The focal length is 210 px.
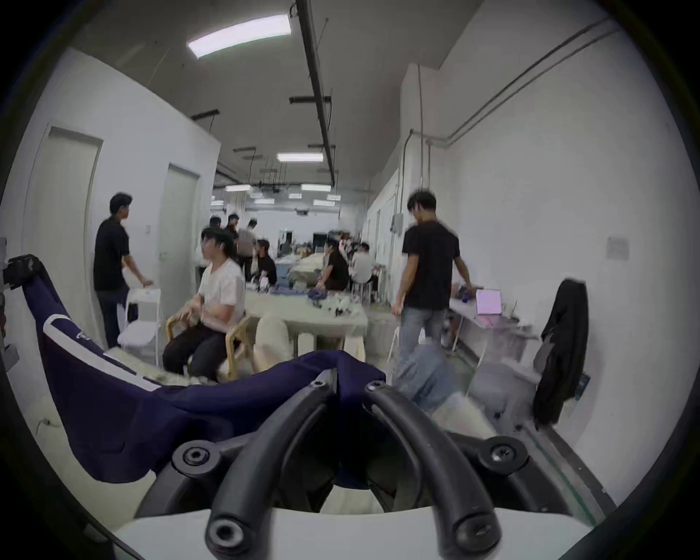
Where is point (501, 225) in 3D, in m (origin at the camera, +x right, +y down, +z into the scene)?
(1.533, -0.560, 1.685)

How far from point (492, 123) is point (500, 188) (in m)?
0.866

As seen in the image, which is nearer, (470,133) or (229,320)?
(229,320)

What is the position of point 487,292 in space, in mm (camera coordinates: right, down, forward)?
(1230, 110, 1599)

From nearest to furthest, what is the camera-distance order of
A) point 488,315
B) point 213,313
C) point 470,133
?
point 213,313, point 488,315, point 470,133

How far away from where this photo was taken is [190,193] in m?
2.685

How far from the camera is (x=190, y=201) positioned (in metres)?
2.719

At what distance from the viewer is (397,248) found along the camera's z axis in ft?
11.061

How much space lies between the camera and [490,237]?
6.151 ft

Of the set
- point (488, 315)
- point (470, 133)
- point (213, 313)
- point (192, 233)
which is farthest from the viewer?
point (192, 233)

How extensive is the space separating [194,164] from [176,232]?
1.221 metres

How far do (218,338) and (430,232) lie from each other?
158.7 centimetres

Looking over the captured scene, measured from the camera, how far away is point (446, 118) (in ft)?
8.319

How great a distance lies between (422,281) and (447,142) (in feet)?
9.136

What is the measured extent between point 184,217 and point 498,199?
4432 millimetres

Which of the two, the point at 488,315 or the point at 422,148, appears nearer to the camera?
the point at 488,315

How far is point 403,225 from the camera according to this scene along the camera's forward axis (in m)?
3.272

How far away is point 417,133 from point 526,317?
3.321m

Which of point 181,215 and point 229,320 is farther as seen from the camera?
point 181,215

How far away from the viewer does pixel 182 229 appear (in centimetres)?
264.9

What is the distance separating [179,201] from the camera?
7.994 feet

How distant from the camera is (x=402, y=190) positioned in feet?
10.602

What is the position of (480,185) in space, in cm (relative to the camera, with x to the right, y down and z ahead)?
(155.4, -113.1, 199.3)
